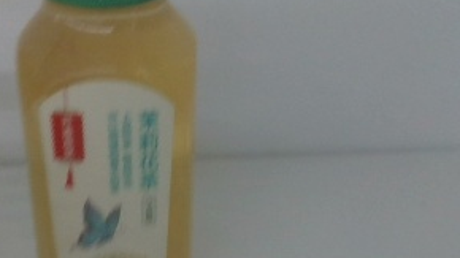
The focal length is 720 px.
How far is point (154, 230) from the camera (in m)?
0.248
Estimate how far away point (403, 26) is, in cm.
40.1
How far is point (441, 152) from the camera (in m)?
0.437
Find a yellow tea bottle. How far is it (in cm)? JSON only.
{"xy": [108, 62], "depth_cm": 21.3}
